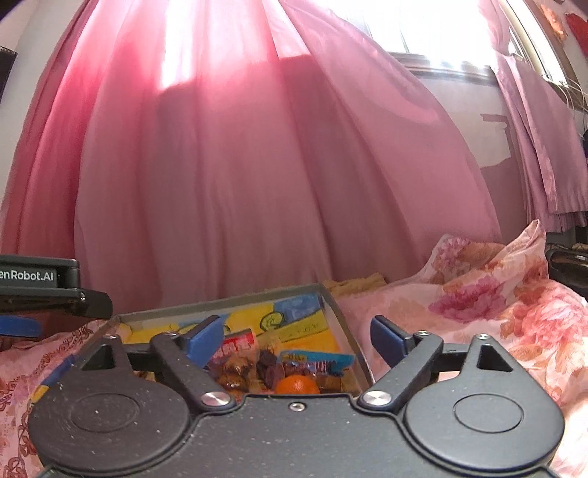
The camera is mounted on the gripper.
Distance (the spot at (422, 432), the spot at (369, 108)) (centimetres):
41.8
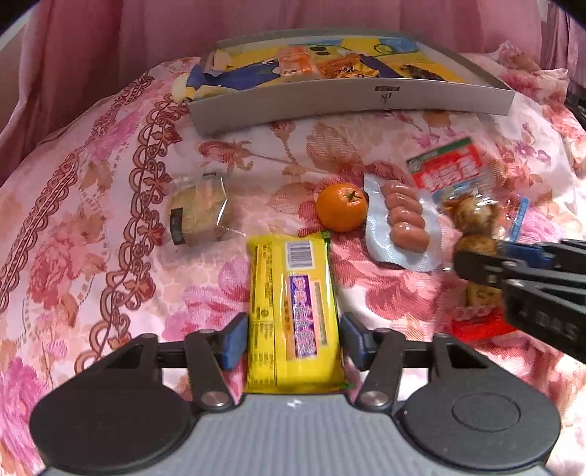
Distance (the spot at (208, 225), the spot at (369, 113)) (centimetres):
17.3
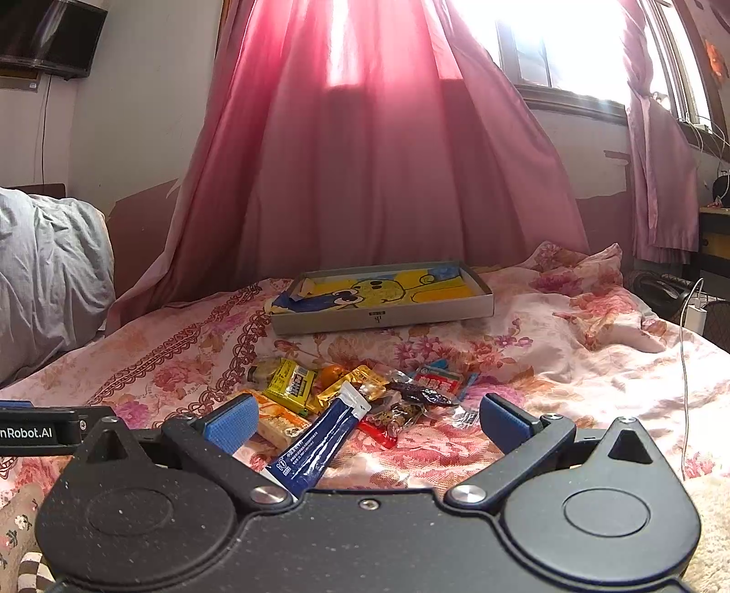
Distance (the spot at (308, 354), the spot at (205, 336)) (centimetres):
22.5
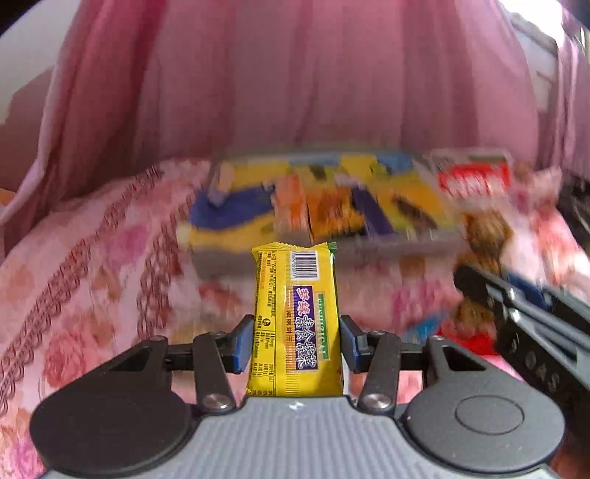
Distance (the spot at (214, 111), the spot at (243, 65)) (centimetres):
12.1
